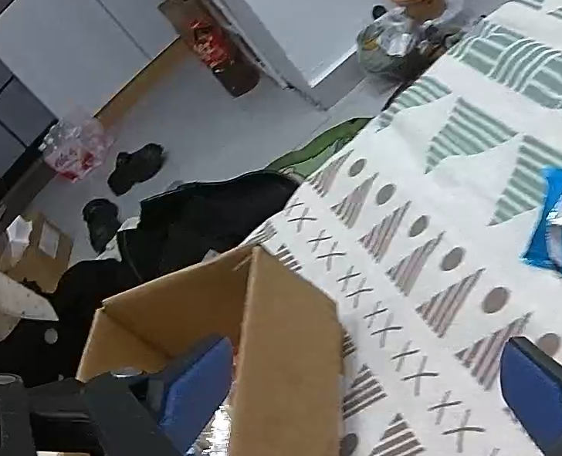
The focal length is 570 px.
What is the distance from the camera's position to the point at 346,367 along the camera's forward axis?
1.172 ft

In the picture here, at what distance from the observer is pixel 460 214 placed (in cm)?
36.5

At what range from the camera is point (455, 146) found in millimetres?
406

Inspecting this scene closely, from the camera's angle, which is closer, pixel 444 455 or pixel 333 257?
pixel 444 455

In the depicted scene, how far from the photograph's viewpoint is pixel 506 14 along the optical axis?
0.46 m

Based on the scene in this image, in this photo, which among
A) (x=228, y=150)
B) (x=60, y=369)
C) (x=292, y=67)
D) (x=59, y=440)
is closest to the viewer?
(x=59, y=440)

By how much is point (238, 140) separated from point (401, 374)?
54.85 inches

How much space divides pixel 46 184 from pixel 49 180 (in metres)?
0.04

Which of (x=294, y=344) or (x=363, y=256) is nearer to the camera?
(x=294, y=344)

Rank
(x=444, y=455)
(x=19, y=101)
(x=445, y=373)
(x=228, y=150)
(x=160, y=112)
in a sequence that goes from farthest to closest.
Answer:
(x=19, y=101) → (x=160, y=112) → (x=228, y=150) → (x=445, y=373) → (x=444, y=455)

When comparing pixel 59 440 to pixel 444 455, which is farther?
pixel 444 455

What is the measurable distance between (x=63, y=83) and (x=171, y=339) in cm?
225.2

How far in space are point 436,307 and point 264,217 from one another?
77.7cm

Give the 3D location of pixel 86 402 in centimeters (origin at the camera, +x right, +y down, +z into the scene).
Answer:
(-3.3, 2.8, 8.8)

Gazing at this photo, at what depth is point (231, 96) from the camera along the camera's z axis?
1860 millimetres

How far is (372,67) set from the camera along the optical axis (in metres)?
1.31

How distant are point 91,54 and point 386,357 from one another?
234.6cm

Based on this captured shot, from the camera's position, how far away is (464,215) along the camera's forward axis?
0.36 metres

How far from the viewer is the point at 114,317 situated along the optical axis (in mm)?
404

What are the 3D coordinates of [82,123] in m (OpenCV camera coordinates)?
(-0.807, -0.408, 2.206)

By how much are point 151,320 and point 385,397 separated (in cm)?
17.5

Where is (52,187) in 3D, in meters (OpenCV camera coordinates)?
(-1.037, -0.170, 2.451)

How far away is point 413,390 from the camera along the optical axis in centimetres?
31.1
